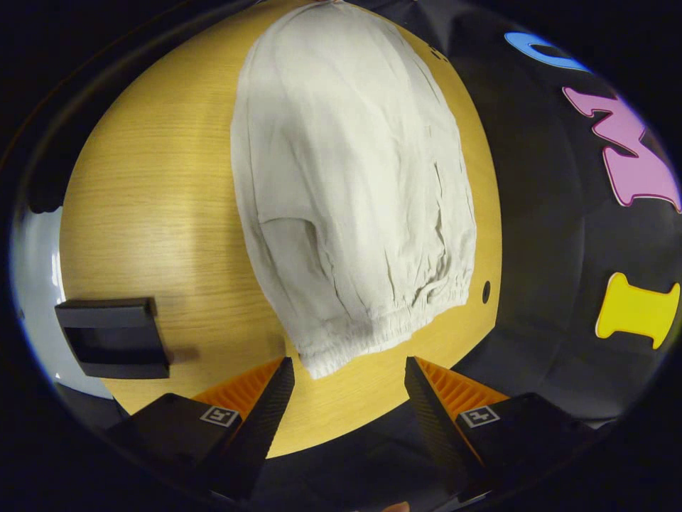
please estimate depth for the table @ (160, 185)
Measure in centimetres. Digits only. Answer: 10.1
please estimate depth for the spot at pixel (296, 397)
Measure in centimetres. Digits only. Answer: 16.2
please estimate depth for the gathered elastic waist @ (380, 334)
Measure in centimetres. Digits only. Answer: 20.9
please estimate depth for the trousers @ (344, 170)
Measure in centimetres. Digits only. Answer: 16.7
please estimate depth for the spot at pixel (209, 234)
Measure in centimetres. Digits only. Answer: 12.4
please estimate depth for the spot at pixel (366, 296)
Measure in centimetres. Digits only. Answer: 19.2
